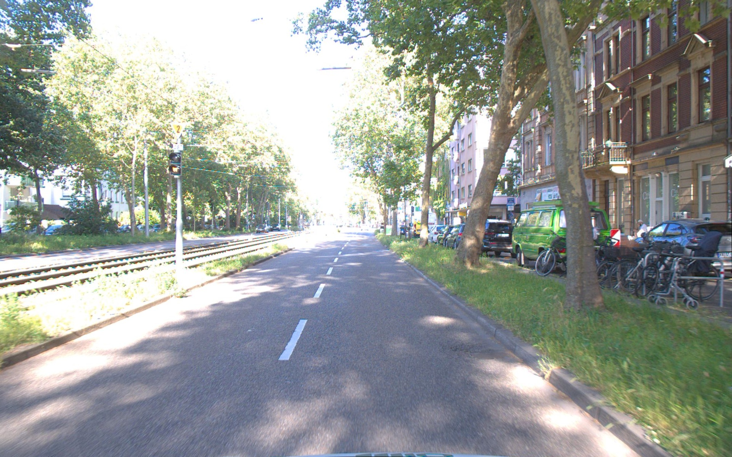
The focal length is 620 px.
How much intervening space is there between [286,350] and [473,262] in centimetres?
1225

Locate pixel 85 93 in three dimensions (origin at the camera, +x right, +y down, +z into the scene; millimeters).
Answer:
(-24891, -10865, 53589)

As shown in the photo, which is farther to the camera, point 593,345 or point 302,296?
point 302,296

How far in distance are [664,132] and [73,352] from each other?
26.4m

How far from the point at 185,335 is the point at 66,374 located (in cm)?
229

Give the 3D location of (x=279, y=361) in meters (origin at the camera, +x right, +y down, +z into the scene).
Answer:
(-1.04, 1.47, 6.90)

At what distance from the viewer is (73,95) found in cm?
4928

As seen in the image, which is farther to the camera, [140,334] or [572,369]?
[140,334]

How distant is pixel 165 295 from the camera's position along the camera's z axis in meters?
12.0

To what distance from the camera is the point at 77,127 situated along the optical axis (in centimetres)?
4811

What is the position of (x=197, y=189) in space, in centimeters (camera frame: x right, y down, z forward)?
(-2105, -409, 7414)

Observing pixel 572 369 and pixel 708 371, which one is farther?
pixel 572 369

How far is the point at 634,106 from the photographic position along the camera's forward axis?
30.0 m

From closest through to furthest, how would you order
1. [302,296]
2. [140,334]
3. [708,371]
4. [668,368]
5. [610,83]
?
[708,371], [668,368], [140,334], [302,296], [610,83]

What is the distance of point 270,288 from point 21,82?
3537 centimetres

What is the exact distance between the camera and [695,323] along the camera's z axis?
7.58 metres

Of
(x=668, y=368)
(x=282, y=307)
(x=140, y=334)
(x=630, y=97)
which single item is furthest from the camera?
(x=630, y=97)

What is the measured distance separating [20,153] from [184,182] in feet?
124

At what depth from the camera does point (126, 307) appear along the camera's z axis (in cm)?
1017

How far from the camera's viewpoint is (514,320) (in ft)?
28.5

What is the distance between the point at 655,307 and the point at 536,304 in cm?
170

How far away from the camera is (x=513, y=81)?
18.1m

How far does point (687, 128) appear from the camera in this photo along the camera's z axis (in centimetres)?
2478
